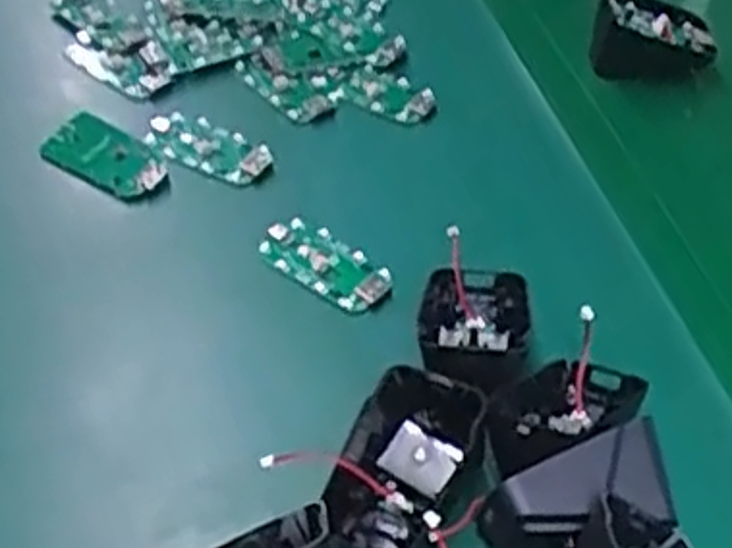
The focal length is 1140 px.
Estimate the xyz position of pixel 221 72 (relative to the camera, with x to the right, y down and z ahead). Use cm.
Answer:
(-7.9, -11.0, 63.2)

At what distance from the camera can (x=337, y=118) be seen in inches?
23.87

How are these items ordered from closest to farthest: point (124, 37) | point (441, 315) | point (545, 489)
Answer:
point (545, 489), point (441, 315), point (124, 37)

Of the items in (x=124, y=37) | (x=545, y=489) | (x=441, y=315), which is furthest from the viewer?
(x=124, y=37)

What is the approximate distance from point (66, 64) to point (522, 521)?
1.234 ft

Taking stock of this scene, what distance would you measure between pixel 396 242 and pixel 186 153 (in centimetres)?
12.0

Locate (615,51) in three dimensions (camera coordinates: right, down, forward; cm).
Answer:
(14.3, -12.8, 65.2)

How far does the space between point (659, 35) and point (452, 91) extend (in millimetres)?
130

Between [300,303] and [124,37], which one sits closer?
[300,303]

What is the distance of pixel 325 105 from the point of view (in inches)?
24.07

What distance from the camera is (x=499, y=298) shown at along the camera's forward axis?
491 millimetres

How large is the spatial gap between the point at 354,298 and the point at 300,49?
0.20 metres

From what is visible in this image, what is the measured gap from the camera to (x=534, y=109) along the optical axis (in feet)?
2.02

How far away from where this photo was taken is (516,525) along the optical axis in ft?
1.34

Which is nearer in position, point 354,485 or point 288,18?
point 354,485

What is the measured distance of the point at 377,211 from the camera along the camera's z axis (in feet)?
1.82

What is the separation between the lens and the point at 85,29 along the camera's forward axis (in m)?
0.66

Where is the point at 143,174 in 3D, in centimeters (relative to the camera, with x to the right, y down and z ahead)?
(-10.6, -4.8, 55.8)

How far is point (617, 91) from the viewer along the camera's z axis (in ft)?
2.13

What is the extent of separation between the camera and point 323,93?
619mm

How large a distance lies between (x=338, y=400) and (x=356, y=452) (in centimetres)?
8.0

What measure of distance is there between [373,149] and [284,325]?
119mm

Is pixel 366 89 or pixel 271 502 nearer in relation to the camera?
pixel 271 502
